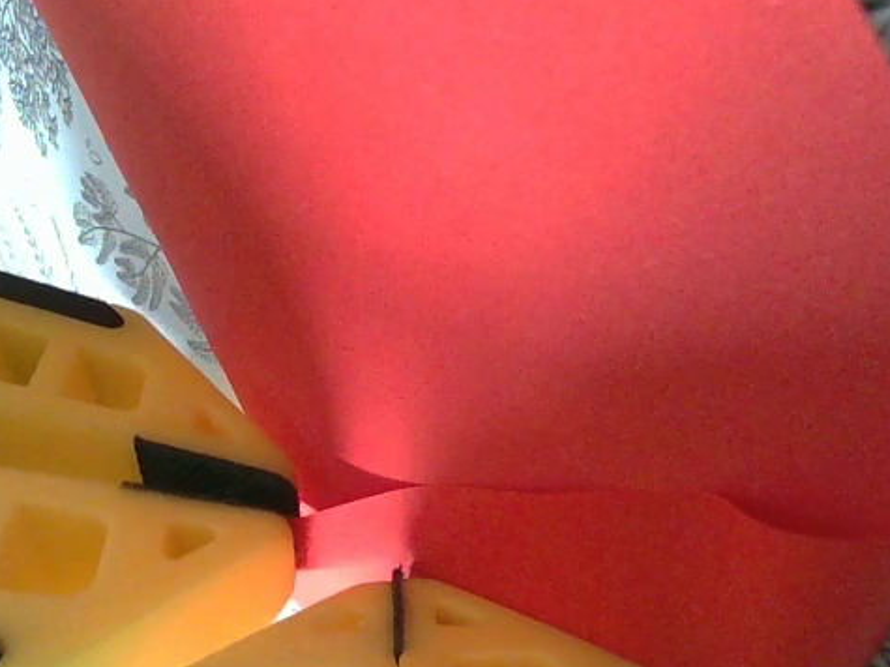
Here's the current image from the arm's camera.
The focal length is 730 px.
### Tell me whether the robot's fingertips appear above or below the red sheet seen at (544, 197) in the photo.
Below.

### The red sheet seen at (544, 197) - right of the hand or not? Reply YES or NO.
YES.

